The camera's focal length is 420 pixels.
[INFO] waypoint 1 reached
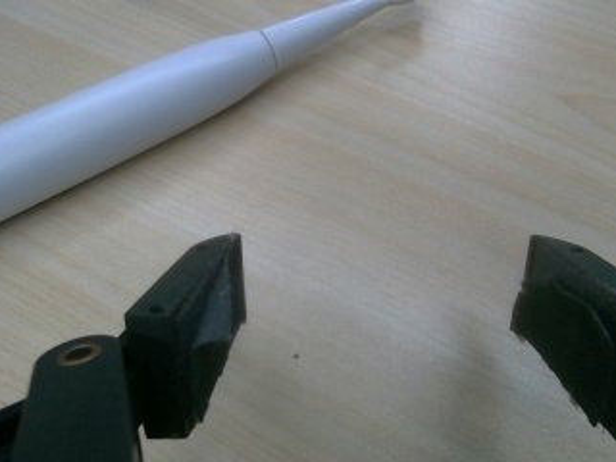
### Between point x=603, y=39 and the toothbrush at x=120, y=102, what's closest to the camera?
toothbrush at x=120, y=102

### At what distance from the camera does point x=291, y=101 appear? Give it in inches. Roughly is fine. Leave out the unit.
6

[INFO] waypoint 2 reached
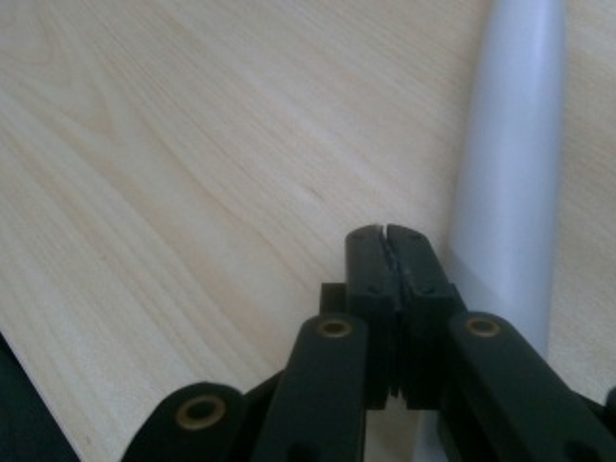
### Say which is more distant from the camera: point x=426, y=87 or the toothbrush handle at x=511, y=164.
point x=426, y=87

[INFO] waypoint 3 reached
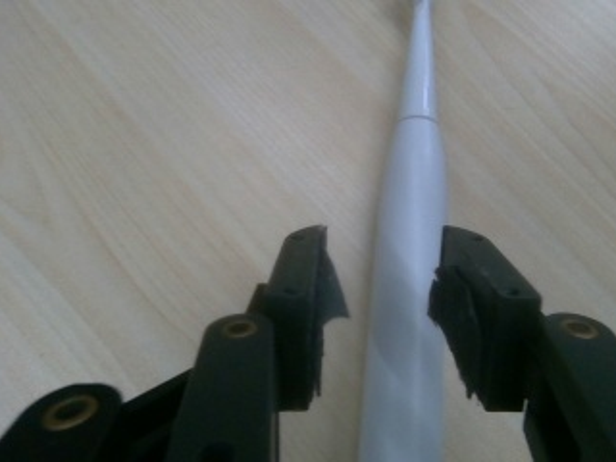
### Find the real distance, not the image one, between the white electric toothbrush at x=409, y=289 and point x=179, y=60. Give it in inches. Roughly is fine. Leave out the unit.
5

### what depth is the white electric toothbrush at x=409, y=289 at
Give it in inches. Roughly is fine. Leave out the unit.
5

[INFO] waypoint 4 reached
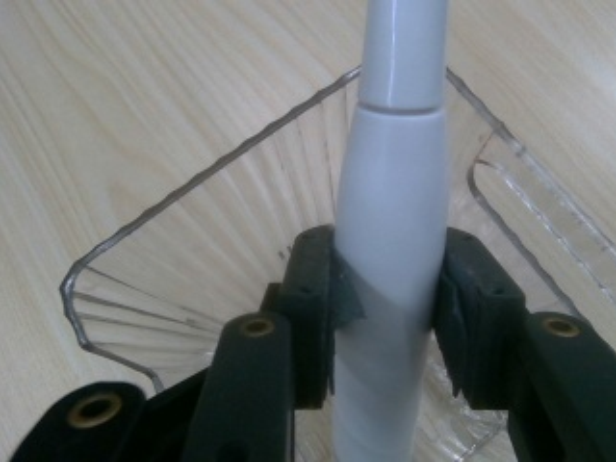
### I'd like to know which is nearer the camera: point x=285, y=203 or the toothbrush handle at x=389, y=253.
toothbrush handle at x=389, y=253

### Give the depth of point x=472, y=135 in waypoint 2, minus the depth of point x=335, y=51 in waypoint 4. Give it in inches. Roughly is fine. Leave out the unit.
-4

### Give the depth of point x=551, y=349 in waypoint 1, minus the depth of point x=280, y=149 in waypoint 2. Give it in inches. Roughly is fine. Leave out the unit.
-2

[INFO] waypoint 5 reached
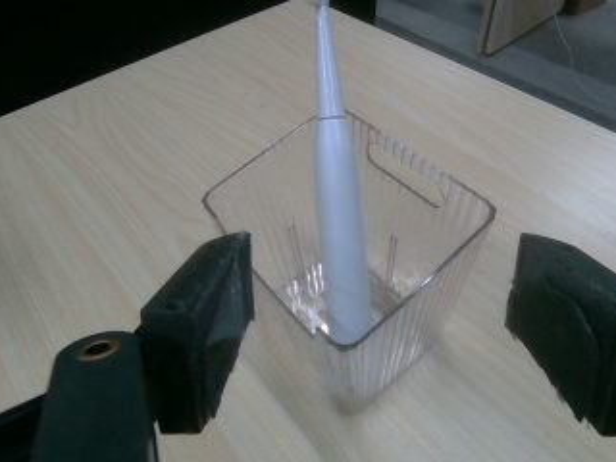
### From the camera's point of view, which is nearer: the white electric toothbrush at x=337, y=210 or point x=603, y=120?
white electric toothbrush at x=337, y=210

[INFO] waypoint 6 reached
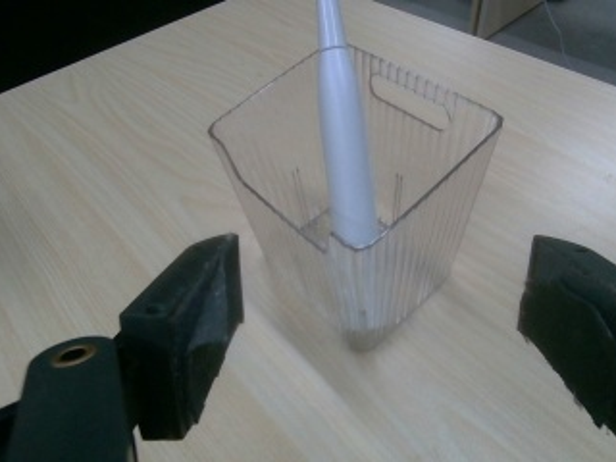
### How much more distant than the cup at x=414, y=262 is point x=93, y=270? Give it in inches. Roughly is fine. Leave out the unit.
4

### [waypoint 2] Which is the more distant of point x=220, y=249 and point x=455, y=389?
point x=220, y=249

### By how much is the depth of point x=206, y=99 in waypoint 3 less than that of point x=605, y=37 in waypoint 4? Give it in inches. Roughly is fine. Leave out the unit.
2

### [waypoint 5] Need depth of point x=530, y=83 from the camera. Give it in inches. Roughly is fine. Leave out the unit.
51

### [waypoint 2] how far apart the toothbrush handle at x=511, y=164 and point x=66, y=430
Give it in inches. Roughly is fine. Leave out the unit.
6

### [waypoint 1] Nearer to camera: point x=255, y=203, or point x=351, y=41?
point x=255, y=203

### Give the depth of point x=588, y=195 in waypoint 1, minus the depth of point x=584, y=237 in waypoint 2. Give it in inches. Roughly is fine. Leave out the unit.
1

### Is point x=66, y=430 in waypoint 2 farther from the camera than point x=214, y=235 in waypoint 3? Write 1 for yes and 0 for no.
0

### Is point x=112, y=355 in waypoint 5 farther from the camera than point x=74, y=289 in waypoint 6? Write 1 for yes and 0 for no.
0

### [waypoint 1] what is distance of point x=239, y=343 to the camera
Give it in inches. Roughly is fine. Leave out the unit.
5

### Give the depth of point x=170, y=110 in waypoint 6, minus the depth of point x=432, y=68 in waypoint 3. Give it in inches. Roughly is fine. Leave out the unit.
9

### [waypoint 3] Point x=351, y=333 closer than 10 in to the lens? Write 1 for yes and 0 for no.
1

